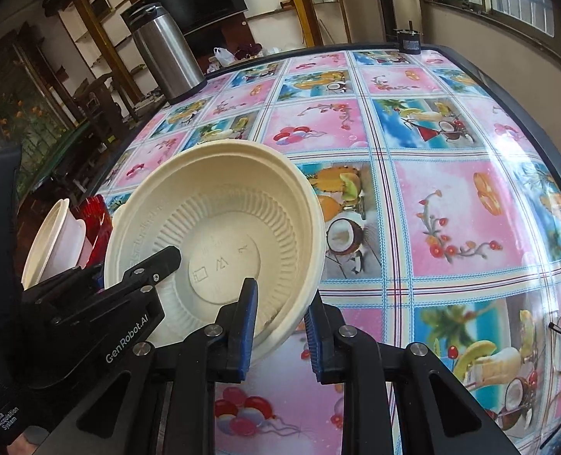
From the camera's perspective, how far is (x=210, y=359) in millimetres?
66

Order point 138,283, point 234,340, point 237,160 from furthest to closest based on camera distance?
point 237,160 → point 138,283 → point 234,340

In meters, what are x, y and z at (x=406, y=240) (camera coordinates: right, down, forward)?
(0.098, 0.010, 0.166)

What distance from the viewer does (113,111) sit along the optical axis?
1079 mm

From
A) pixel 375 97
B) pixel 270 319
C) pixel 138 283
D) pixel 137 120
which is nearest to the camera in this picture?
pixel 138 283

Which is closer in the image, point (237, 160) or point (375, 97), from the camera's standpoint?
point (237, 160)

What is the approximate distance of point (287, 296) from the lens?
0.432ft

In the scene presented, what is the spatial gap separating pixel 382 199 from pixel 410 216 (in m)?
0.03

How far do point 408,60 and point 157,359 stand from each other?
0.59 meters

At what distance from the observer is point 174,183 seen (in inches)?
6.30

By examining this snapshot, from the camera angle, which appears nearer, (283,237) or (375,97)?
(283,237)

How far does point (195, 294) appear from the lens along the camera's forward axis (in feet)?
0.52

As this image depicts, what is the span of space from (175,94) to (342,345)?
66.6cm

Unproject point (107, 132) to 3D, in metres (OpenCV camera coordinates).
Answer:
(-1.099, -0.612, 1.135)

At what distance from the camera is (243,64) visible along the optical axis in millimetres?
552

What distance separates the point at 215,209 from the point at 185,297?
68 mm

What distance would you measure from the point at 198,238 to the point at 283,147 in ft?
0.51

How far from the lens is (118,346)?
7.0cm

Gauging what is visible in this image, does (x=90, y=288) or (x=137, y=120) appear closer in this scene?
(x=90, y=288)

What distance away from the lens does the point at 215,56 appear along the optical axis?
191.7cm

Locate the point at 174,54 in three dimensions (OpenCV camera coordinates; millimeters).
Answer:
(-267, -440, 438)

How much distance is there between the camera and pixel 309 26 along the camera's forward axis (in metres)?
1.56

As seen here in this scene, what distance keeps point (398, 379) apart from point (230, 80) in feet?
2.08
